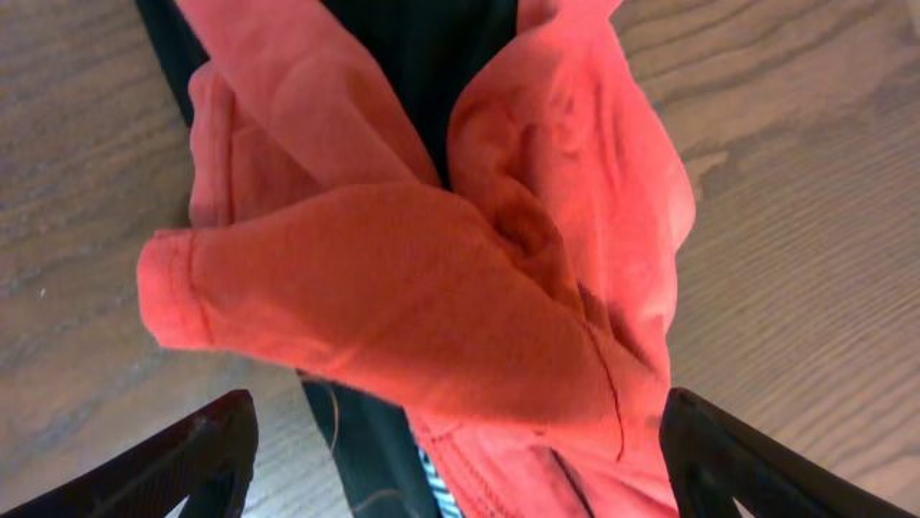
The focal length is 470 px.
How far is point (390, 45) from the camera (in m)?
0.166
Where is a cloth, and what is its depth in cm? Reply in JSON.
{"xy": [475, 301], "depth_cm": 12.0}
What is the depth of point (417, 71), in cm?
16.4
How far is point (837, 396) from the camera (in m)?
0.229
